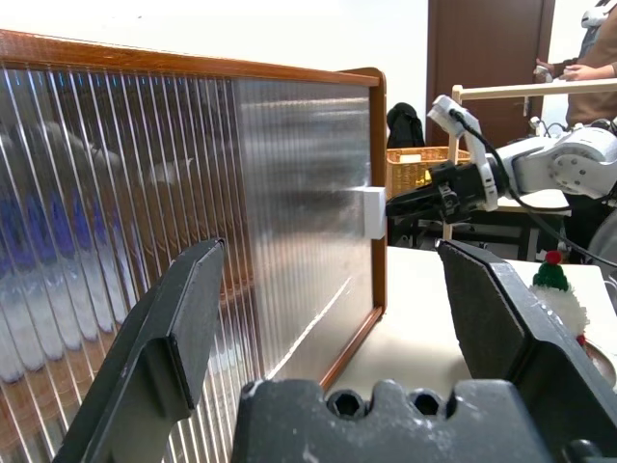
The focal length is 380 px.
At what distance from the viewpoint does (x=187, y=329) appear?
7.4cm

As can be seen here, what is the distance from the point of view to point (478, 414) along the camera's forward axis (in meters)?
0.058

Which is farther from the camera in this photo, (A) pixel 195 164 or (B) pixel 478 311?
(A) pixel 195 164

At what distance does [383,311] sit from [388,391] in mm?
491

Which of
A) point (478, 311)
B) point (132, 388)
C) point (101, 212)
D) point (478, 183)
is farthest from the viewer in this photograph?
point (478, 183)

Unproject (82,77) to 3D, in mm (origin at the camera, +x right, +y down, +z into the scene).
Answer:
(-91, -62, 151)

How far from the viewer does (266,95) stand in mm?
264

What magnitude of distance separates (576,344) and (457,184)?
0.366 meters

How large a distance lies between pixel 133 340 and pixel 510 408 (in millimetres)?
63

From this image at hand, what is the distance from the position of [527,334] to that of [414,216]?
0.384 meters

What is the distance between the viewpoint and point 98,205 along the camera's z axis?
0.167 metres

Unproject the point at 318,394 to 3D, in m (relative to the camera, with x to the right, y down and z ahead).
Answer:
(0.002, 0.026, 0.061)

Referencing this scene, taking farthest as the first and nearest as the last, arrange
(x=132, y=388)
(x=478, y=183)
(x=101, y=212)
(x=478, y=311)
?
(x=478, y=183), (x=101, y=212), (x=478, y=311), (x=132, y=388)

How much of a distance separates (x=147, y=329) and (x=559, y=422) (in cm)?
7.4

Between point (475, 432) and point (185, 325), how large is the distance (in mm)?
53

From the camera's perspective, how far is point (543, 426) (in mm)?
68

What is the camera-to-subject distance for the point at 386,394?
0.063 metres

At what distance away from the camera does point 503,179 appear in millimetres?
404

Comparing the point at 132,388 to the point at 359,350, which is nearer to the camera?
the point at 132,388

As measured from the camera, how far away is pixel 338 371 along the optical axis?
1.367ft

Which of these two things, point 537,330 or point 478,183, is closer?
point 537,330

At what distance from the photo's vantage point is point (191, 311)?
77 millimetres

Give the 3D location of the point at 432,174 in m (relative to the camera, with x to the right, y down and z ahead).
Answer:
(0.135, -0.064, 0.417)
